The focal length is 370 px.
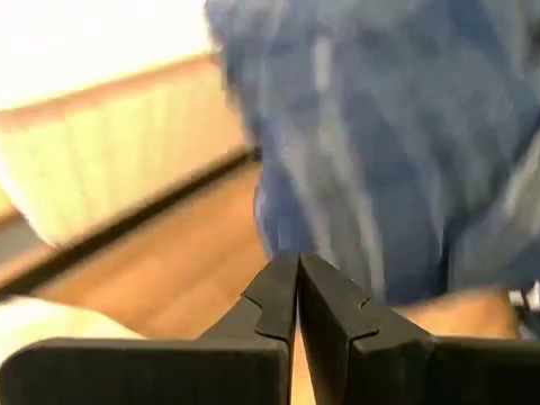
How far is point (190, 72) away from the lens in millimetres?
338

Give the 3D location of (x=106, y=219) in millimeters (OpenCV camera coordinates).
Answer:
(-189, 20, 417)

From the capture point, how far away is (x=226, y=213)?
487 mm

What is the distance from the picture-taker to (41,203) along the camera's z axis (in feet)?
1.061

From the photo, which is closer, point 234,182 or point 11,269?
point 11,269

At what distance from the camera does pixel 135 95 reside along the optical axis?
30.8 centimetres

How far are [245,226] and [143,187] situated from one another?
5.44 inches

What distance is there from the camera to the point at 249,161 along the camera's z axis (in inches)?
21.73

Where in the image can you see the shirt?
[410, 146]

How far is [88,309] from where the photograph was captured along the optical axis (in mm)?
370

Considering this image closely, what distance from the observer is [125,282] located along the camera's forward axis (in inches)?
15.65

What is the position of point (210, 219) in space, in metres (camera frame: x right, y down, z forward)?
(-0.077, 0.023, 0.474)

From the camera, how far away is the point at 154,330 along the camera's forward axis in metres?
0.376

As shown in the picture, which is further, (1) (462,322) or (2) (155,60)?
(1) (462,322)

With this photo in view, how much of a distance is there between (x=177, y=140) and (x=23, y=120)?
0.170 meters

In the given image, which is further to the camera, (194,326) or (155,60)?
(194,326)

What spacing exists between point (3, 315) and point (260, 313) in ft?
1.192

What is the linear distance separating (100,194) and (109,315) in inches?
4.98
